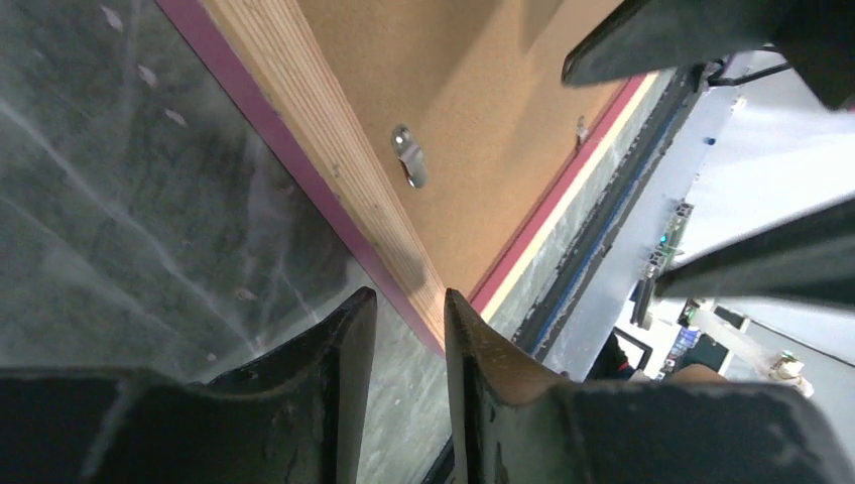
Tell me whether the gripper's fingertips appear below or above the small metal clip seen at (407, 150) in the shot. below
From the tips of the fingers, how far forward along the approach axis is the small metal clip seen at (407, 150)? ~2.5 cm
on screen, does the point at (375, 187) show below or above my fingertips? above
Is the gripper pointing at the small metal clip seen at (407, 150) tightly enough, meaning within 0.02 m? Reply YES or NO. NO
